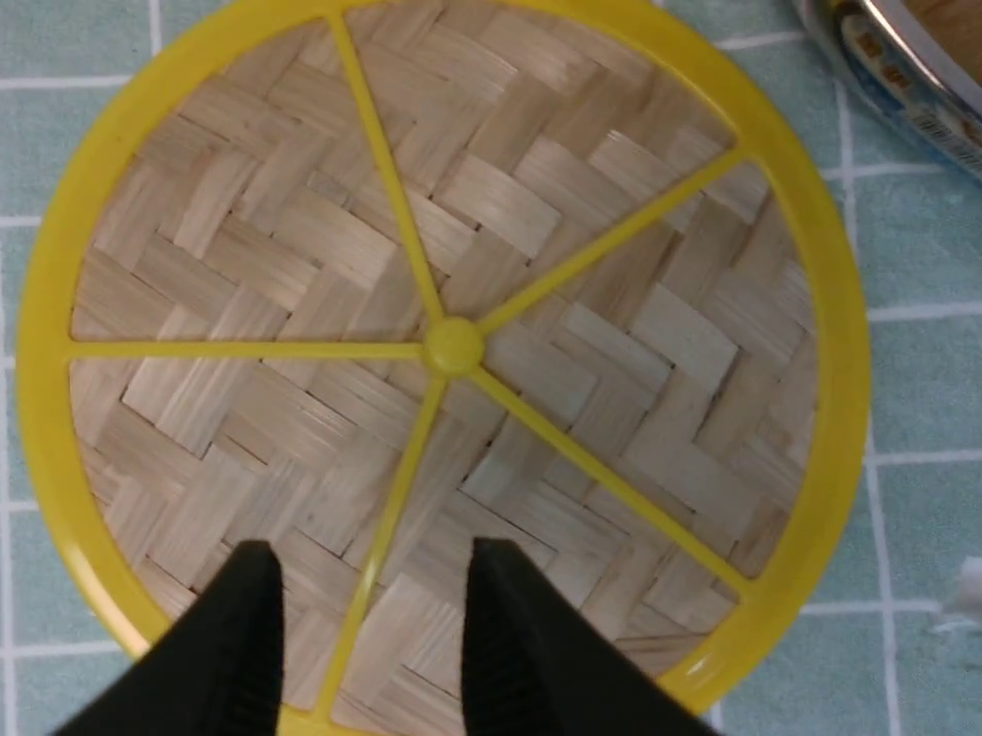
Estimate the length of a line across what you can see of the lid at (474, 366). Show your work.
Actual size ≈ 21.2 cm
Opposite edges: (18, 366), (864, 366)
Size in pixels = 864 - 18 = 846 px
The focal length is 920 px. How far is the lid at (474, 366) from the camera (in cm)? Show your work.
Depth = focal length * actual size / size in pixels = 920 * 21.2 / 846 = 23.1 cm
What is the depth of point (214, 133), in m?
0.234
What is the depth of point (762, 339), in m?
0.228
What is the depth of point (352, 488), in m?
0.219
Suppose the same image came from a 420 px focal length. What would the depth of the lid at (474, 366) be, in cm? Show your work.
Depth = focal length * actual size / size in pixels = 420 * 21.2 / 846 = 10.5 cm
